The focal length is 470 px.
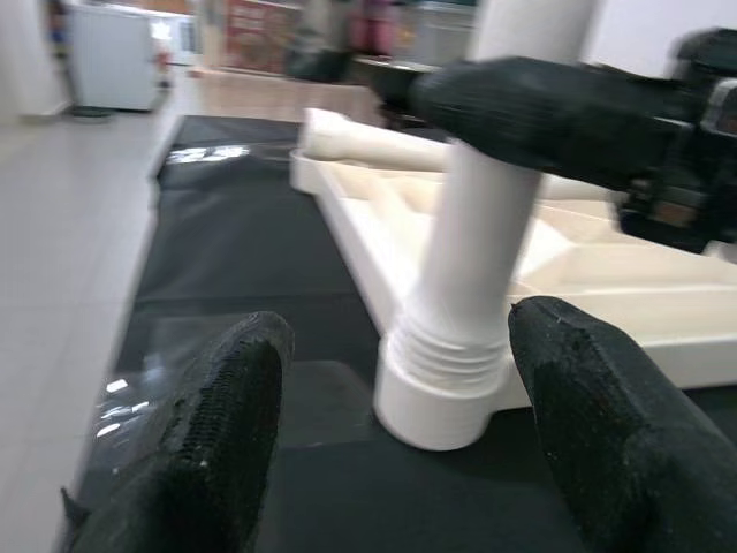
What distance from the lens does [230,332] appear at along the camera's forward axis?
0.288ft

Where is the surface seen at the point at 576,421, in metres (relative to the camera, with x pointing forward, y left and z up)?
(0.070, -0.030, -0.022)

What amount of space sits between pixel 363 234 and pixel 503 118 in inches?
7.52

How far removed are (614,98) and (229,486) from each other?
0.401 ft

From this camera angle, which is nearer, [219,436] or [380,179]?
[219,436]

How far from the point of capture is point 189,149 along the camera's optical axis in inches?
20.46

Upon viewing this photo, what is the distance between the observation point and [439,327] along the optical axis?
0.586 ft

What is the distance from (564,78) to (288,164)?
1.354 feet

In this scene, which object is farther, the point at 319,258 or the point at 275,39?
the point at 275,39

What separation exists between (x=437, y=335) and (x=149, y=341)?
0.527ft

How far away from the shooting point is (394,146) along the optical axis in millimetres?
417

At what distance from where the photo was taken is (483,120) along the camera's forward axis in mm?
131

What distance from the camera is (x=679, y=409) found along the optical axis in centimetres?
6.1

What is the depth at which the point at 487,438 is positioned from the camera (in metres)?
0.217

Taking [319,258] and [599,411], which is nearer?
[599,411]

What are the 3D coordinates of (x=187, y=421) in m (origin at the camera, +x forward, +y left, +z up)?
(0.063, 0.025, -0.019)

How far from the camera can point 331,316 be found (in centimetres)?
29.0

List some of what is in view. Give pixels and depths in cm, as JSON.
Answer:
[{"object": "corner socket", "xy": [445, 391], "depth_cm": 18.6}]
